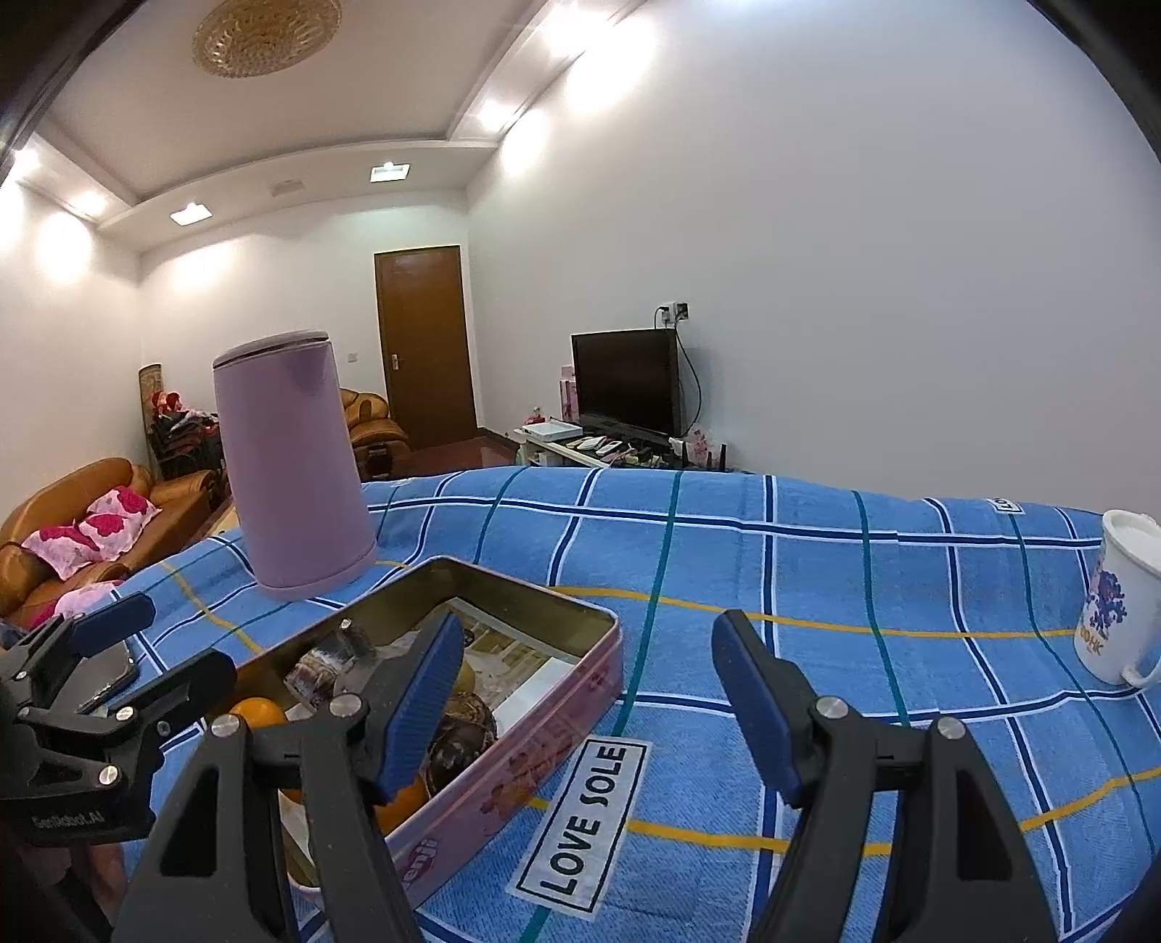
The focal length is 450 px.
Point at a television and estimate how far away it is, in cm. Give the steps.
Location: (626, 371)
Edges: (623, 331), (630, 425)
Span in the image = sqrt((630 - 623)^2 + (425 - 331)^2) = 94 px
True span: about 43.1 cm
Distance from the camera = focal length * true span / span in the image = 450 * 43.1 / 94 = 206.3 cm
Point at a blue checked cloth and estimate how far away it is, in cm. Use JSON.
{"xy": [913, 610], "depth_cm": 24.5}
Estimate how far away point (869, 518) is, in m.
0.293
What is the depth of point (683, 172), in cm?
144.2
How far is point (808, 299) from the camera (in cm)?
120.0
